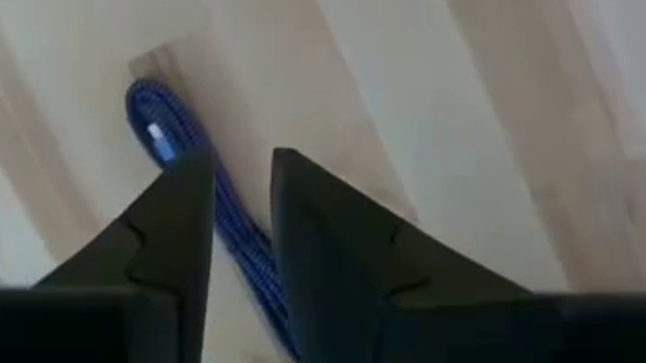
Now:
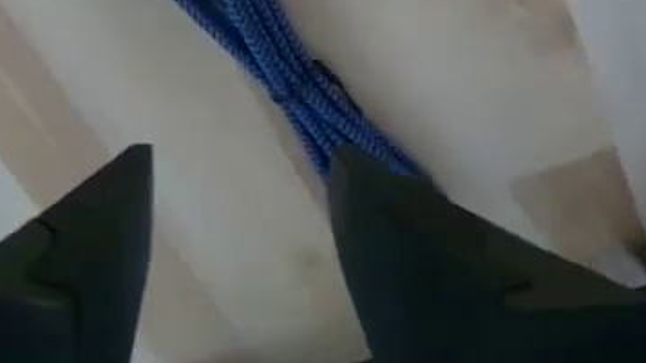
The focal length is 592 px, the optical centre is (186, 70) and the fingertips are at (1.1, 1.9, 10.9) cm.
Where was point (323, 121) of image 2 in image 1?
[260, 271]
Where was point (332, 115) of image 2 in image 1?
[266, 267]
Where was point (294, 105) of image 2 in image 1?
[239, 256]
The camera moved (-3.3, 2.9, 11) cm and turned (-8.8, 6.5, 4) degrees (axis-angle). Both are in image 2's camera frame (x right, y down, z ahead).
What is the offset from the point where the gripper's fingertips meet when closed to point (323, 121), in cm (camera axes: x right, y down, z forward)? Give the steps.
Match in image 1: (260, 271)
Lens distortion: small
Without the rotation = (260, 271) rotated by (8.8, -6.5, -4) degrees = (201, 170)
Shift in x = 201 - 323 = -122 px
Pixels from centre = 201 - 186 = 15 px
Depth = (focal length * move right - pixels from centre * move ahead) / shift = (592 * (-3.3) - 15 * 11) / (-122) = (-1953.6 - 165) / (-122) = -2118.6 / (-122) = 17.4 cm
Right of the camera = (x - centre x) * depth / focal length = (323 - 186) * 17.4 / 592 = 4.0 cm
Down from the camera = (y - centre y) * depth / focal length = (121 - 70) * 17.4 / 592 = 1.5 cm
Offset = (right, down, depth) - fingertips = (4.0, 1.5, 17.4) - (1.1, 1.9, 10.9) = (2.9, -0.4, 6.5) cm
Would the fingertips close on that exact spot? no
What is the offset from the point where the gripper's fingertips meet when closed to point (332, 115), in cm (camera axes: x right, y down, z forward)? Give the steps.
Match in image 1: (266, 267)
Lens distortion: small
Without the rotation = (266, 267) rotated by (8.8, -6.5, -4) degrees = (206, 165)
Shift in x = 206 - 332 = -126 px
Pixels from centre = 206 - 186 = 20 px
Depth = (focal length * move right - pixels from centre * move ahead) / shift = (592 * (-3.3) - 20 * 11) / (-126) = (-1953.6 - 220) / (-126) = -2173.6 / (-126) = 17.3 cm
Right of the camera = (x - centre x) * depth / focal length = (332 - 186) * 17.3 / 592 = 4.3 cm
Down from the camera = (y - centre y) * depth / focal length = (115 - 70) * 17.3 / 592 = 1.3 cm
Offset = (right, down, depth) - fingertips = (4.3, 1.3, 17.3) - (1.1, 1.9, 10.9) = (3.2, -0.6, 6.4) cm
Would the fingertips close on that exact spot? no
